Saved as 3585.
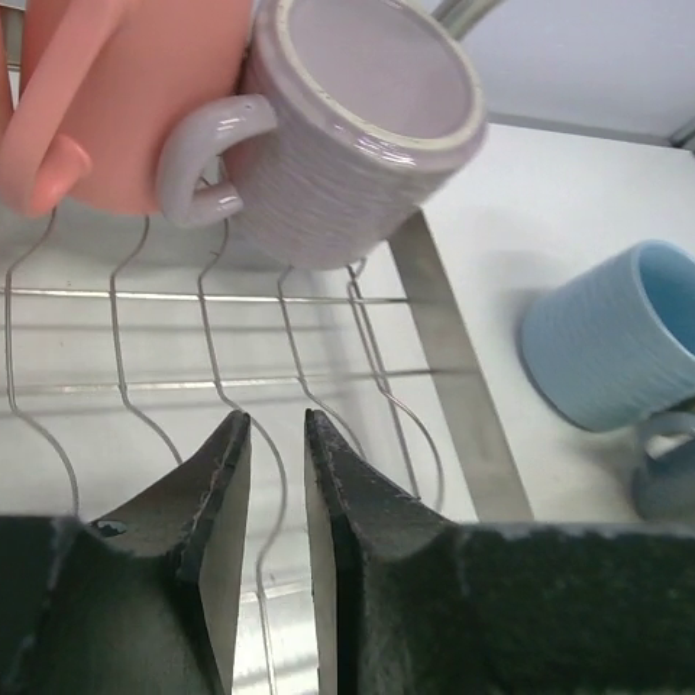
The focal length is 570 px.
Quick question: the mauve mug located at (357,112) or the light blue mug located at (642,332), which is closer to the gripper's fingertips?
The mauve mug.
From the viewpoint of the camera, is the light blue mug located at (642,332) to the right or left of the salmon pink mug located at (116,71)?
Right.
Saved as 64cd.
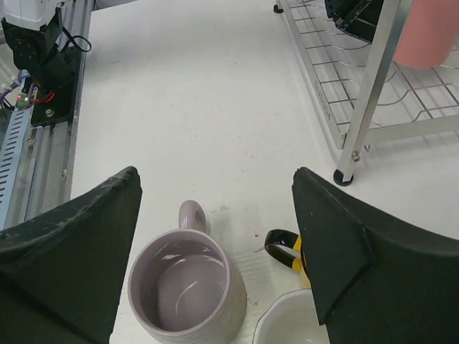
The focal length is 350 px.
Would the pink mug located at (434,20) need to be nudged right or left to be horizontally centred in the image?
Left.
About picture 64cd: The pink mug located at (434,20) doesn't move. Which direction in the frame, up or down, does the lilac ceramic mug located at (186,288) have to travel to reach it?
Up.
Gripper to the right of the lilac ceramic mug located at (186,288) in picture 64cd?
Yes.
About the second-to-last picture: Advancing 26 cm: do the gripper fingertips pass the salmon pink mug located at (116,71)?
Yes.
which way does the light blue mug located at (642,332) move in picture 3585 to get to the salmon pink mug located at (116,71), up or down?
Up.
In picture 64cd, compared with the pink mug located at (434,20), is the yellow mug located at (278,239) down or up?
Down.
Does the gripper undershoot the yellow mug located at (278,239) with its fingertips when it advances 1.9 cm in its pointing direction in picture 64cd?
Yes.
